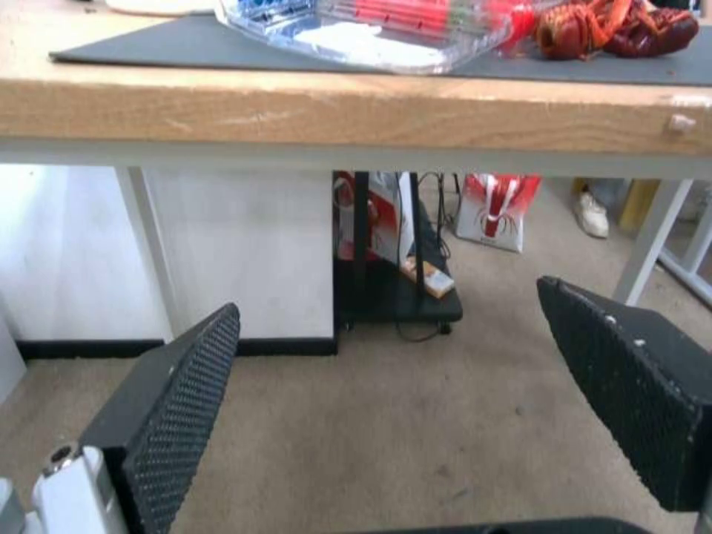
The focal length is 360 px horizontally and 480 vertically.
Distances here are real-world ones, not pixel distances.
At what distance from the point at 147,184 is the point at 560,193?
201.7cm

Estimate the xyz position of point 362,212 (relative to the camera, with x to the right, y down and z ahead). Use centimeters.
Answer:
(0.8, -13.2, 103.8)

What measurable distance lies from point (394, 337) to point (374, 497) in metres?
0.42

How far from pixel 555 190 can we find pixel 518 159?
7.062 ft

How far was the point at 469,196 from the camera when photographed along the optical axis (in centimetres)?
153.0

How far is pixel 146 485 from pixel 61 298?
1.16 m

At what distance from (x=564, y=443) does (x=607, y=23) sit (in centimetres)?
87.2

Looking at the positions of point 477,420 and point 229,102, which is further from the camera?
point 477,420

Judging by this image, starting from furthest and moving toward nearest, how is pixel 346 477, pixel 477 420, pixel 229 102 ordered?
pixel 477 420 > pixel 346 477 > pixel 229 102

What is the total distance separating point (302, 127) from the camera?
0.578ft

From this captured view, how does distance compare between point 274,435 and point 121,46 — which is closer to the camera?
point 121,46

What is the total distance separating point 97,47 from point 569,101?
269 mm

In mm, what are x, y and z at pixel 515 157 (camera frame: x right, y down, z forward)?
(86, -48, 199)

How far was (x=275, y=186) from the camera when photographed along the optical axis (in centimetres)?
86.3

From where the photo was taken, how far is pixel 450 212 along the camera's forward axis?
176.5 cm

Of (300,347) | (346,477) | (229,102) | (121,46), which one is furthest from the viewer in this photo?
(300,347)

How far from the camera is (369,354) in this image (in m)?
1.09

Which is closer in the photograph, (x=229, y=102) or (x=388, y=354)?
(x=229, y=102)

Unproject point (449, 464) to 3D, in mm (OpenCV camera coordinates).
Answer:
(215, 342, 856)

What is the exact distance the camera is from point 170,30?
0.982 feet

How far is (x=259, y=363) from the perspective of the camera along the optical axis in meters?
1.04

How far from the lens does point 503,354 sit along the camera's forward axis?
112.4 centimetres

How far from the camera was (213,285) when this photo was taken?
96.6 centimetres
